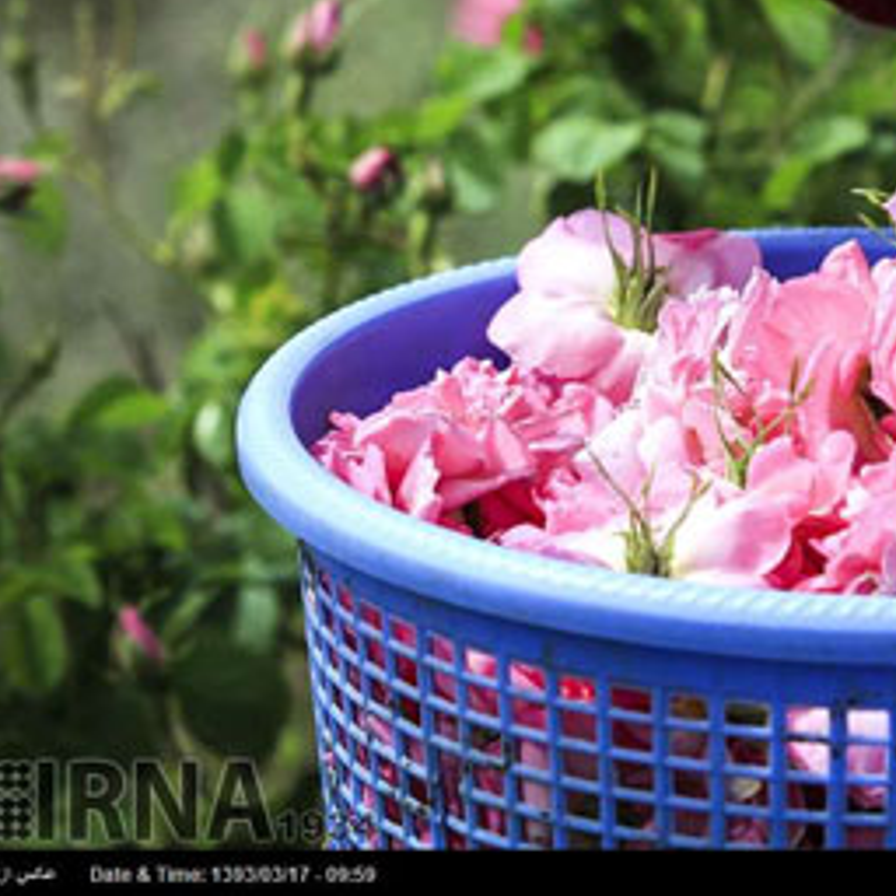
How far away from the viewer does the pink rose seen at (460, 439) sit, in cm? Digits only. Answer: 100.9
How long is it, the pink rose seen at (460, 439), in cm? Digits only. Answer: 8.3
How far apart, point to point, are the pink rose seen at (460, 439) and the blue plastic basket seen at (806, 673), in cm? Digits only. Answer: 16.9
